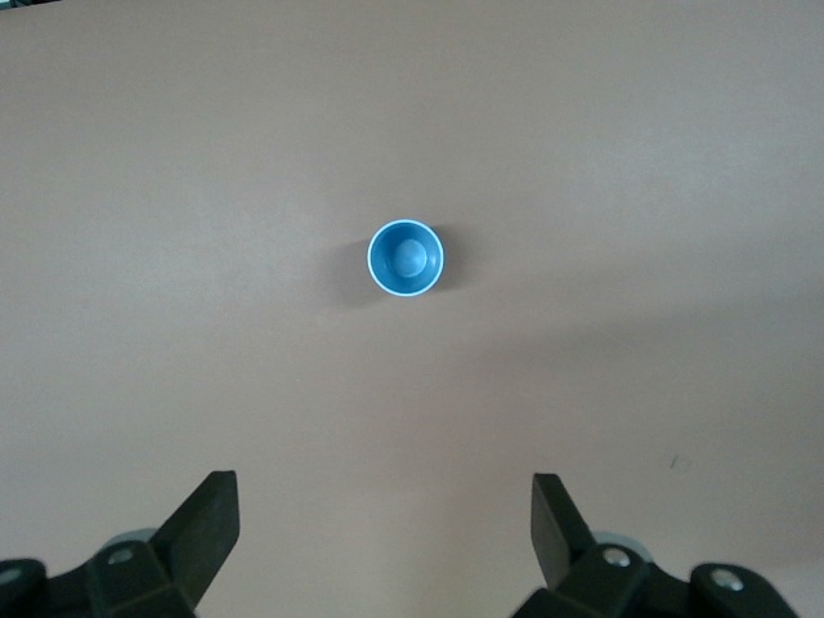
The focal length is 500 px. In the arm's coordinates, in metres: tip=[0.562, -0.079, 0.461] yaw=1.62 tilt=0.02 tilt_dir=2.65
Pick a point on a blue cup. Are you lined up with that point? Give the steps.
Blue cup: pixel (407, 258)
Spot straight below the gripper: (404, 338)
Offset right in the image ~ 0.007 m
Offset up in the image ~ 0.099 m
Image right, in the arm's axes = (cos(yaw), sin(yaw)) = (cos(1.62), sin(1.62)) = (-0.049, 0.999)
Image up, in the arm's axes = (-sin(yaw), cos(yaw)) = (-0.999, -0.049)
Move = offset right * image right + offset up * image up = 0.007 * (-0.049, 0.999) + 0.099 * (-0.999, -0.049) = (-0.099, 0.002) m
New position = tip + move = (0.562, -0.079) + (-0.099, 0.002) = (0.463, -0.077) m
Distance to move = sqrt((-0.099)**2 + 0.002**2) = 0.099 m
Lined up (within 0.02 m)? 0.099 >= 0.02, so no
